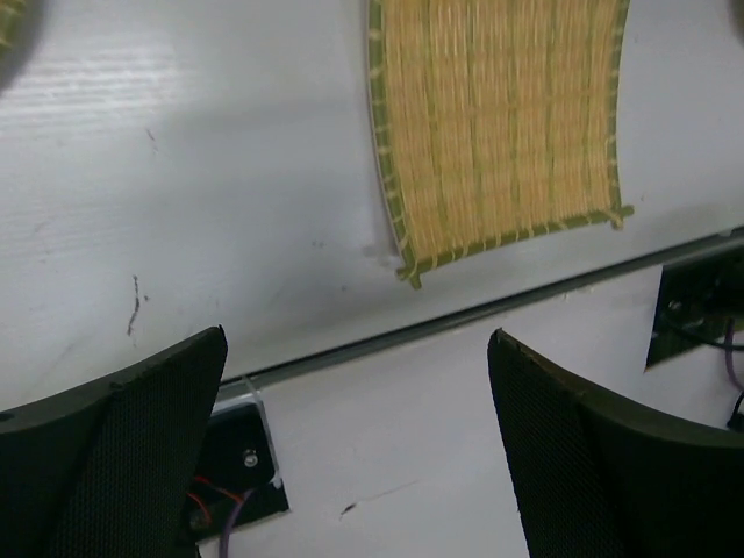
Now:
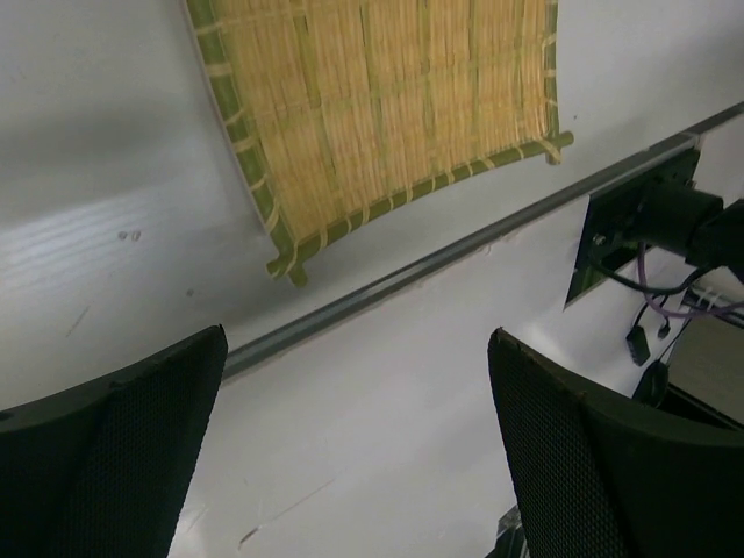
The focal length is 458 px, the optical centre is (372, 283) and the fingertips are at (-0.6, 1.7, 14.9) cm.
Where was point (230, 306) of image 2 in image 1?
[367, 301]
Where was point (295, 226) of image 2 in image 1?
[417, 249]
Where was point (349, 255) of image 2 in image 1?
[453, 279]
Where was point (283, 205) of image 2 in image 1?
[410, 234]
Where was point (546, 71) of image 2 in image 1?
[609, 161]
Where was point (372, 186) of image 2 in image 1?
[471, 231]
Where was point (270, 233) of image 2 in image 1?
[401, 250]
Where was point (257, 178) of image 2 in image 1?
[397, 215]
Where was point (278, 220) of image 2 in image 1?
[407, 243]
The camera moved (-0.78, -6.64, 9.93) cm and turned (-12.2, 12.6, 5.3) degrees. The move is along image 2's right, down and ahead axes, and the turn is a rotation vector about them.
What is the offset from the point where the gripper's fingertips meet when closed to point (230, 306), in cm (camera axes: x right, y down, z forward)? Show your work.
Match in image 1: (367, 301)
Lens distortion: small
Without the rotation = (367, 301) rotated by (12.2, -12.6, -5.3) degrees = (260, 207)
Shift in y = 207 - 306 = -99 px
Pixels from centre = 207 - 283 = -76 px
Depth = (focal length · move down - pixels from centre · move ahead) / shift = (458 · (-6.64) - (-76) · 9.93) / (-99) = (-3041.12 - (-754.68)) / (-99) = -2286.44 / (-99) = 23.1 cm
Right of the camera = (x - centre x) · depth / focal length = (230 - 372) · 23.1 / 458 = -7.2 cm
Down from the camera = (y - centre y) · depth / focal length = (306 - 283) · 23.1 / 458 = 1.2 cm
From the fingertips = (right, down, depth) - fingertips = (-7.2, 1.2, 23.1) - (-0.6, 1.7, 14.9) = (-6.6, -0.5, 8.2) cm
Would the fingertips close on that exact spot? no
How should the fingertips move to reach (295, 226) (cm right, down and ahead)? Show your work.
Match in image 1: (417, 249)
Lens distortion: small
Without the rotation = (417, 249) rotated by (12.2, -12.6, -5.3) degrees = (307, 148)
Shift in y = 148 - 226 = -78 px
Pixels from centre = 148 - 283 = -135 px
Depth = (focal length · move down - pixels from centre · move ahead) / shift = (458 · (-6.64) - (-135) · 9.93) / (-78) = (-3041.12 - (-1340.55)) / (-78) = -1700.57 / (-78) = 21.8 cm
Right of the camera = (x - centre x) · depth / focal length = (295 - 372) · 21.8 / 458 = -3.7 cm
Down from the camera = (y - centre y) · depth / focal length = (226 - 283) · 21.8 / 458 = -2.7 cm
From the fingertips = (right, down, depth) - fingertips = (-3.7, -2.7, 21.8) - (-0.6, 1.7, 14.9) = (-3.1, -4.4, 6.9) cm
Would the fingertips close on that exact spot? no
